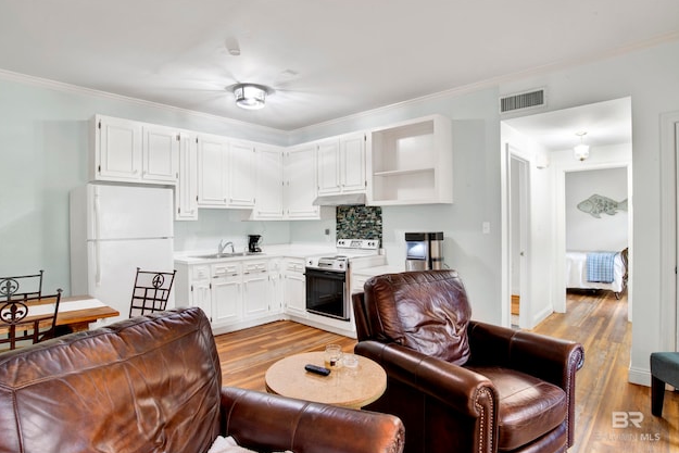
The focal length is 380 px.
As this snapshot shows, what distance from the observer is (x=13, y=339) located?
2.05m

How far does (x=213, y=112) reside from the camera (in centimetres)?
473

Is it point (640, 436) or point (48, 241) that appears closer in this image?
point (640, 436)

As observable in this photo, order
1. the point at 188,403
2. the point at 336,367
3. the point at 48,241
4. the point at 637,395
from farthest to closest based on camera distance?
the point at 48,241, the point at 637,395, the point at 336,367, the point at 188,403

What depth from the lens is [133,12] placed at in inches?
98.3

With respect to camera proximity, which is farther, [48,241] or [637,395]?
[48,241]

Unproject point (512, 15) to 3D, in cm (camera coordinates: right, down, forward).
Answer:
(118, -144, 259)

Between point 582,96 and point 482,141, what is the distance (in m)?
0.91

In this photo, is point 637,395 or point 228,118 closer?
point 637,395

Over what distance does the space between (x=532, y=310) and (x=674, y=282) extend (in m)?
1.79

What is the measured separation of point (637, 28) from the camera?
2.77m

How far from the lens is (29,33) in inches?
108

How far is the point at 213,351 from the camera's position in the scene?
1.61m

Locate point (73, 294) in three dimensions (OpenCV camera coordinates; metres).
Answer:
(-2.72, 0.70, 3.82)

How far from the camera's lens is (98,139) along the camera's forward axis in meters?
3.71

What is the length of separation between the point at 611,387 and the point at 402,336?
82.4 inches

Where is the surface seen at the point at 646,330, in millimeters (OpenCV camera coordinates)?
(2456, 833, 3026)

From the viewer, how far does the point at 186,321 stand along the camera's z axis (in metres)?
1.54

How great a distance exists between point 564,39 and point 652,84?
0.80m

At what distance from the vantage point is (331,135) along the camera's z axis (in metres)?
5.27

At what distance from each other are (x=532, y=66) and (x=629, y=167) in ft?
8.49

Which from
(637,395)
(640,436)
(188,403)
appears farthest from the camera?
(637,395)

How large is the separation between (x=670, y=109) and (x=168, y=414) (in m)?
3.84
